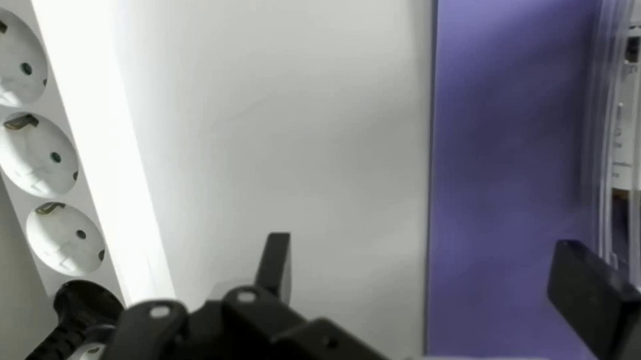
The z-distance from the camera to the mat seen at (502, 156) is 0.219 meters.
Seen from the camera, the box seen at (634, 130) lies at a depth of 0.180 meters.
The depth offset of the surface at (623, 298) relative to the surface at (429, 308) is -0.134 meters.
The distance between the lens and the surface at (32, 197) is 0.229 meters.
